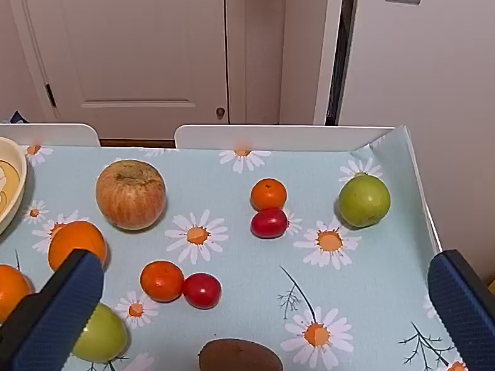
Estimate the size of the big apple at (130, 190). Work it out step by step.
Physical span ≈ 7.2 cm
Opposite edges: (130, 159), (130, 232)
Apparent span = 232 − 159 = 73 px
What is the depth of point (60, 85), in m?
1.398
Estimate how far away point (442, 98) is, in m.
0.511
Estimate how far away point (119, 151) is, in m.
0.462
